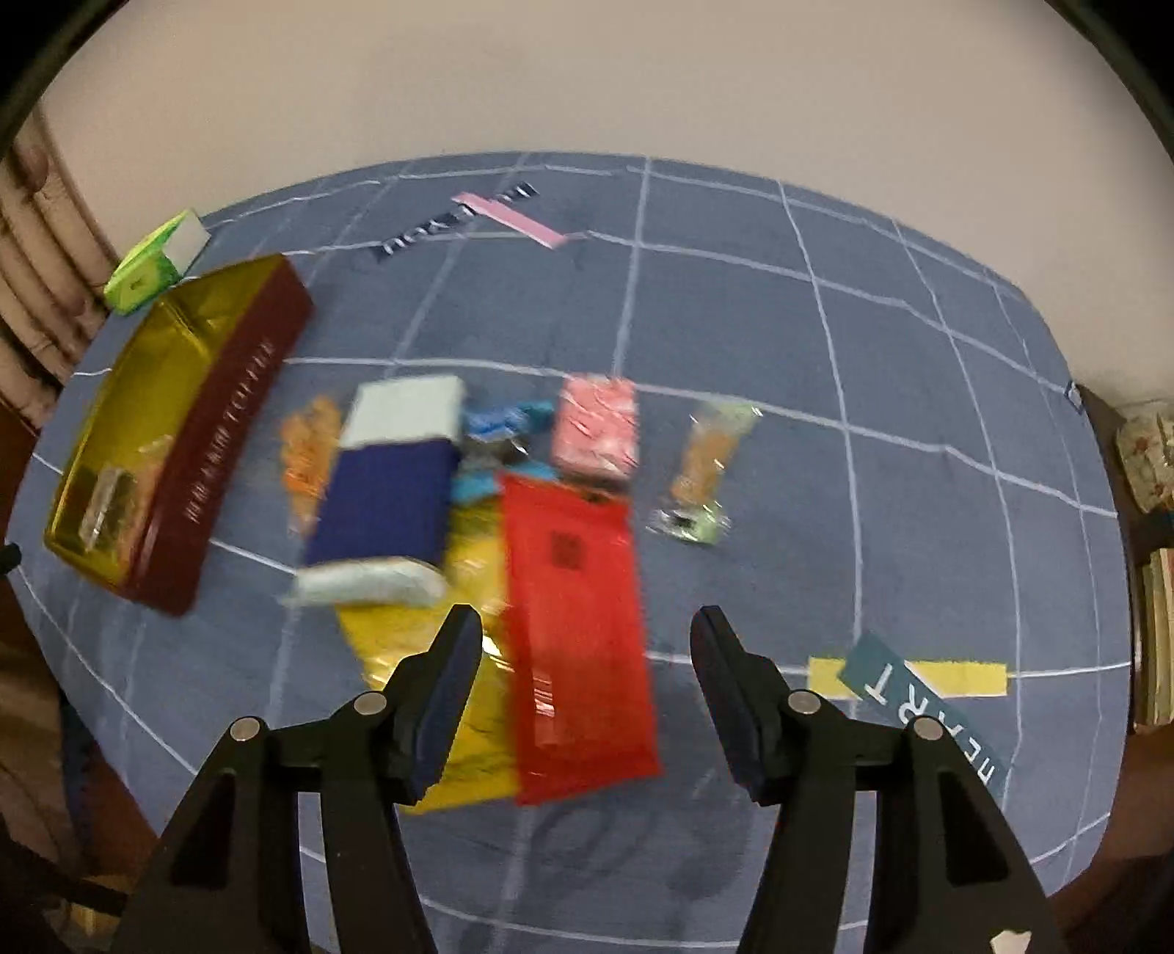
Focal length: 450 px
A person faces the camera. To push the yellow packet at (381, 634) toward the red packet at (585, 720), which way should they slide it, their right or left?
left
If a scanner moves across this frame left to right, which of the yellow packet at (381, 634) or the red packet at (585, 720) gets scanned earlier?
the yellow packet
